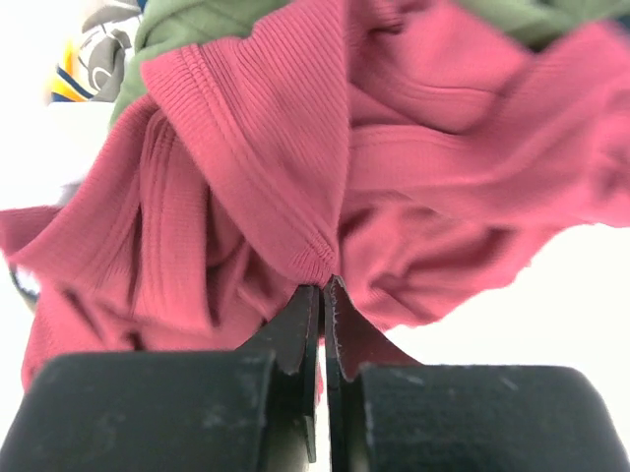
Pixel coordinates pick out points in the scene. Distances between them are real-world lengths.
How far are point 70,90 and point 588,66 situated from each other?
0.597 feet

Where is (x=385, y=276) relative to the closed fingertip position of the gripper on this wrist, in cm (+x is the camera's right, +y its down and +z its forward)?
(3.1, 0.0, 3.9)

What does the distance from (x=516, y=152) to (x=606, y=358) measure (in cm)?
19.8

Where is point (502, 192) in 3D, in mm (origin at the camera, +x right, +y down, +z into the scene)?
(62, -15, 131)

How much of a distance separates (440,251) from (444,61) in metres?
0.092

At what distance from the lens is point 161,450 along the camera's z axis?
1.16 inches

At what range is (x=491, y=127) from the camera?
5.09 inches

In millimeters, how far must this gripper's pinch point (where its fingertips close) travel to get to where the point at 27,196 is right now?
124

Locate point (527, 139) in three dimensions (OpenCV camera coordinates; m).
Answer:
(0.067, -0.032, 0.124)

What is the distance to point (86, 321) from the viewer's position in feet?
0.439

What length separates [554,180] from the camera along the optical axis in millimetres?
126

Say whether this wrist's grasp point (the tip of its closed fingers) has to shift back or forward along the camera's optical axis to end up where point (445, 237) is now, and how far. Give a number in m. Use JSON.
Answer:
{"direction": "forward", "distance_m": 0.033}

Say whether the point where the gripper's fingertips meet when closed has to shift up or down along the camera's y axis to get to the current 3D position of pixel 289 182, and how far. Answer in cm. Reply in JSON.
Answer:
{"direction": "up", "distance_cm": 3.6}

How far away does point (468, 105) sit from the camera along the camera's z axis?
127 millimetres

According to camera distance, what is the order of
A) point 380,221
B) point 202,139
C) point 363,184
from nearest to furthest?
point 202,139 < point 363,184 < point 380,221

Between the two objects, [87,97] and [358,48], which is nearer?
[358,48]

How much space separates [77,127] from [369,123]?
11.5 cm

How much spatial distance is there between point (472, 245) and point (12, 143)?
20.2cm

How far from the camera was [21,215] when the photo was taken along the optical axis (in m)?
0.115

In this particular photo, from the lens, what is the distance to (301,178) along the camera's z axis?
0.385 feet

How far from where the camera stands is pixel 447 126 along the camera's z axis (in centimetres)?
13.1

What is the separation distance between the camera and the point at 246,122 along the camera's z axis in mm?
109

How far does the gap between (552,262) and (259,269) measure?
204mm

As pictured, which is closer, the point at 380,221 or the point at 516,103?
the point at 516,103

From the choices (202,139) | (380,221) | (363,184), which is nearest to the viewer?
(202,139)

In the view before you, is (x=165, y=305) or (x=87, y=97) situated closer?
(x=165, y=305)

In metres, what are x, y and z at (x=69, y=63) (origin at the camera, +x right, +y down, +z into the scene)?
(-0.096, -0.067, 0.146)
